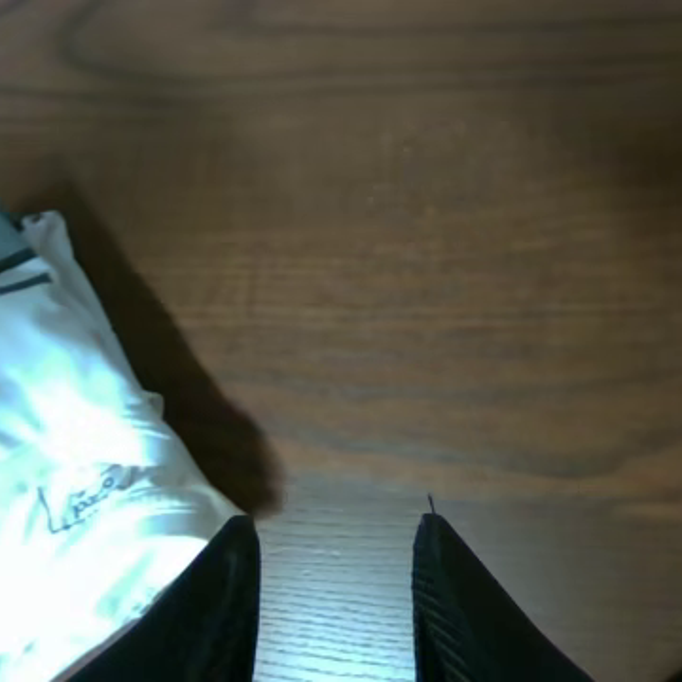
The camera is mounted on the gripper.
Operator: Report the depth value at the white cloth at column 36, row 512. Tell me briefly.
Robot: Looks like 0.272 m.
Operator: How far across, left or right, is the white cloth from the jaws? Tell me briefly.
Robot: Roughly 0.134 m left.
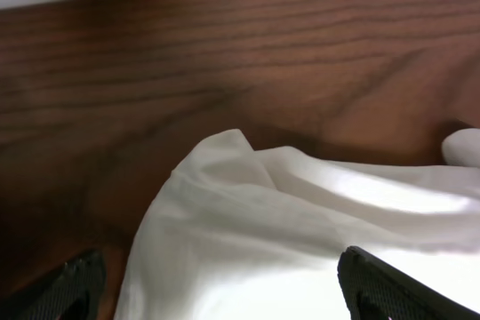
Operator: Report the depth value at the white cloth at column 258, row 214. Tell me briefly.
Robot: Looks like 0.127 m.
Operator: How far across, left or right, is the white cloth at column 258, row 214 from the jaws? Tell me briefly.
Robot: Roughly 0.016 m right.
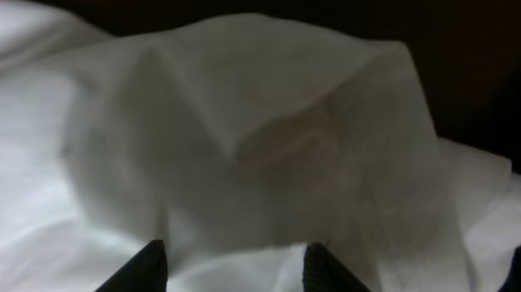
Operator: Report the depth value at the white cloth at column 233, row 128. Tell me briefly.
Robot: Looks like 0.093 m.
